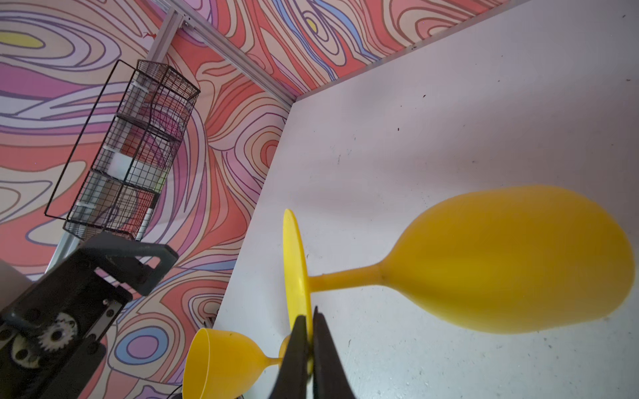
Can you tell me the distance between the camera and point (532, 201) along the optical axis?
0.120 metres

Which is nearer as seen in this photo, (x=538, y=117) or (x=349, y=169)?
(x=538, y=117)

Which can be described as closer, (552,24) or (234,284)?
(552,24)

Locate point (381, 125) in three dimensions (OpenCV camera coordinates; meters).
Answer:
(0.141, -0.129, 0.420)

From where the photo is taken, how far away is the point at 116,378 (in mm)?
583

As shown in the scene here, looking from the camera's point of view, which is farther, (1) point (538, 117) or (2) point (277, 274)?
(2) point (277, 274)

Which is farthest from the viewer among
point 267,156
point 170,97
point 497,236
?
point 267,156

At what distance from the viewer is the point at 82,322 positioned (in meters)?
0.184

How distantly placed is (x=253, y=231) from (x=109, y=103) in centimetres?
44.9

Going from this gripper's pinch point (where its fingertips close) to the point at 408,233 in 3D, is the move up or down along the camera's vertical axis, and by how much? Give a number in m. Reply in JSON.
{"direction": "up", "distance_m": 0.032}

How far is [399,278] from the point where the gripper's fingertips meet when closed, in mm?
57

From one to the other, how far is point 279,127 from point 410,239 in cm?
73.8

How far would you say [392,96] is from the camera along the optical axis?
1.393ft

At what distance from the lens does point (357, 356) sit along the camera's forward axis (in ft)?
1.008

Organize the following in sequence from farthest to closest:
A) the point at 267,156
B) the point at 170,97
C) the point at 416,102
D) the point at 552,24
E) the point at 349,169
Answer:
the point at 267,156, the point at 170,97, the point at 349,169, the point at 416,102, the point at 552,24

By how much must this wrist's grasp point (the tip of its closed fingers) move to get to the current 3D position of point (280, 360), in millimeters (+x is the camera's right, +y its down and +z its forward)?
(-42, 202, 278)

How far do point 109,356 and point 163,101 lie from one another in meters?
0.627

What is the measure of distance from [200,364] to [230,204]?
0.455 metres

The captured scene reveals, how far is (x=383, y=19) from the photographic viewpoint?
0.434m

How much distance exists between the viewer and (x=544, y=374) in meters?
0.187

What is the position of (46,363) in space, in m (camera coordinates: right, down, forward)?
(-0.180, 0.107, 0.155)

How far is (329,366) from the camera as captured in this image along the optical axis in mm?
65

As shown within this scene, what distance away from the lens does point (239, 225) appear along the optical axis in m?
0.743

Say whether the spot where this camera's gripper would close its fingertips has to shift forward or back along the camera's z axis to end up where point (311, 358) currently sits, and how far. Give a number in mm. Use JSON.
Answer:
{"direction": "back", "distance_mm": 20}

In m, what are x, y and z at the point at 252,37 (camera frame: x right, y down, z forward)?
(-0.146, -0.411, 0.608)

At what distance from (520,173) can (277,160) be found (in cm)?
56.7

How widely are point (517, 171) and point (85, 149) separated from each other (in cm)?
78.3
